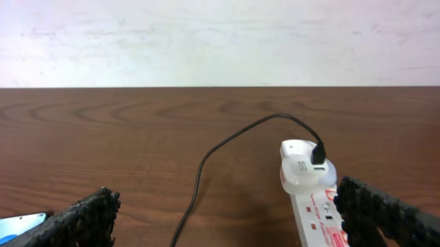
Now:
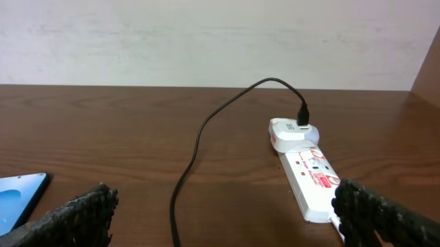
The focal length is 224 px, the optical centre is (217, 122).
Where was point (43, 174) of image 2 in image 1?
[43, 215]
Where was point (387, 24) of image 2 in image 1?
out of view
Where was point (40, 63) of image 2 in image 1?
[38, 66]
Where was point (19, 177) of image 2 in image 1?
[21, 218]
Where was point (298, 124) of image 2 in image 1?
[312, 162]
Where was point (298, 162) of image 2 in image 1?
[308, 209]
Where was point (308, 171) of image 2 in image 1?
[320, 223]
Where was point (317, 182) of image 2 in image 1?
[329, 242]
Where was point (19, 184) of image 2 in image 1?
[20, 228]
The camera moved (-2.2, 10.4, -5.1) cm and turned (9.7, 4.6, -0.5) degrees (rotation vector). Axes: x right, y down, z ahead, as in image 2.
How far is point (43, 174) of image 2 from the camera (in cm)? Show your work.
Match in image 1: (43, 215)
Lens distortion: small
With the camera's turn undone = (43, 215) rotated by (-9.7, -4.6, 0.5) degrees = (-8, 271)
Shift in y = 271 − 174 = 97 px
Pixels from centre = 271 − 122 = 149 px
Depth = (focal length × move down − pixels from centre × move ahead) ÷ shift = (224 × 10.4 − 149 × (-5.1)) ÷ 97 = (2329.6 − (-759.9)) ÷ 97 = 3089.5 ÷ 97 = 31.9 cm
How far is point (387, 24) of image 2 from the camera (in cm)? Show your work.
Match in image 1: out of view, so can't triangulate
Estimated depth ≈ 54.2 cm
